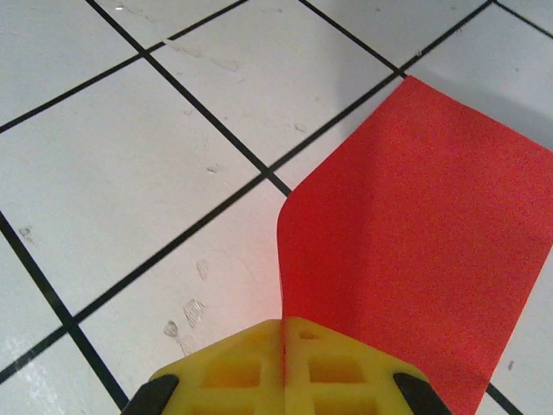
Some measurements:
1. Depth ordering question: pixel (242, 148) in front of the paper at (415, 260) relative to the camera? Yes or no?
No
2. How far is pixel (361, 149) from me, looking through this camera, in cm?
16.6 cm
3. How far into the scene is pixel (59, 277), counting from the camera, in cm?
13.4 cm
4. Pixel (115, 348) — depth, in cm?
12.5 cm
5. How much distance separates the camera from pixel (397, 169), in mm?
160 mm
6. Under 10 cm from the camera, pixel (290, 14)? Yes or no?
No
